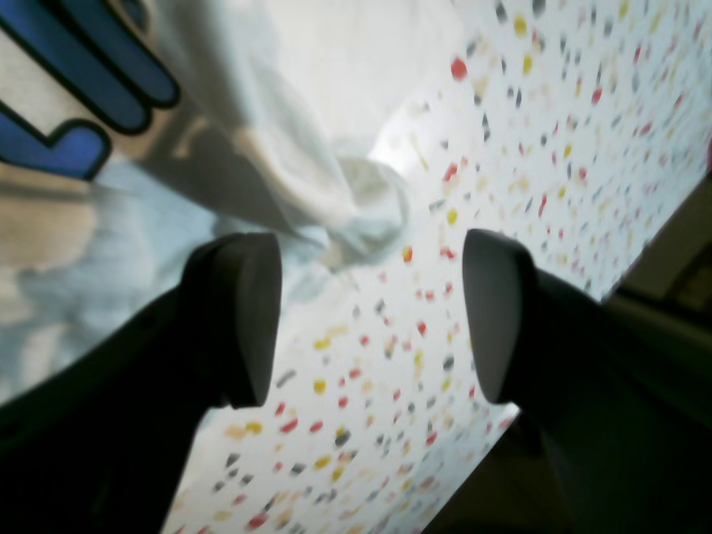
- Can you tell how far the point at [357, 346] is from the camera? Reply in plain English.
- The camera is 0.287 m from the point at [357, 346].
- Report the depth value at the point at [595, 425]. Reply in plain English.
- Looks like 0.065 m.
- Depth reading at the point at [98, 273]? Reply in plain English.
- It's 0.184 m away.
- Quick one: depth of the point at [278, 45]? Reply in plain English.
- I'd estimate 0.189 m.
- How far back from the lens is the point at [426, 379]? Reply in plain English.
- Its depth is about 0.343 m.
